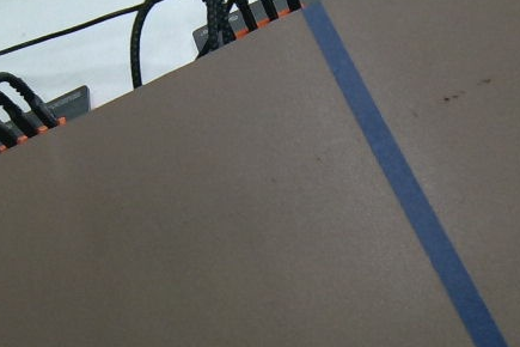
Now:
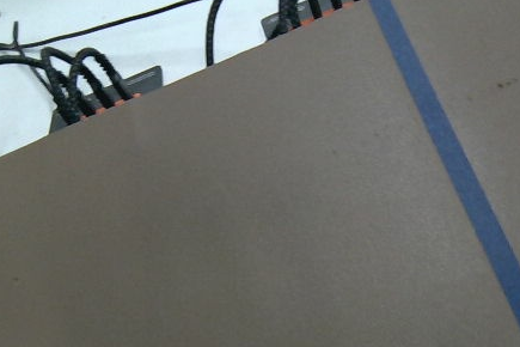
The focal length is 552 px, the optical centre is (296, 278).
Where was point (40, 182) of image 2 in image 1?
out of view
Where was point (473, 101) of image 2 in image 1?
[419, 117]
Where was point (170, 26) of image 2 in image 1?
[95, 43]
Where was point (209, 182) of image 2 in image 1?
[138, 219]
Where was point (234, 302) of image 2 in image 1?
out of view
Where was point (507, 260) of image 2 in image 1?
[466, 290]
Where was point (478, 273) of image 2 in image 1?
[436, 306]
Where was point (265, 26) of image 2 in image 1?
[197, 39]
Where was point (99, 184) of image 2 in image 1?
[15, 228]
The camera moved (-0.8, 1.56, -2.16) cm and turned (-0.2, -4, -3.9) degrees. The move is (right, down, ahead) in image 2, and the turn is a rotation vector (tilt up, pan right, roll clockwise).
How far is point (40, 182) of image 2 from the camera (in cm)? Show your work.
In image 1: out of view, so can't triangulate
Depth by eye: about 29.2 cm
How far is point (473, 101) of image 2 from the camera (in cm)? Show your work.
In image 1: (419, 117)
Lens distortion: small
With the camera's turn undone = (419, 117) rotated by (0.2, 4, 3.9) degrees = (471, 122)
Shift in y = 122 - 101 = 21 px
Pixels from centre = 122 - 278 = -156 px
Depth = (focal length * move down - pixels from centre * move ahead) / shift = (552 * 1.56 - (-156) * (-2.16)) / 21 = (861.12 - 336.96) / 21 = 524.16 / 21 = 25.0 cm
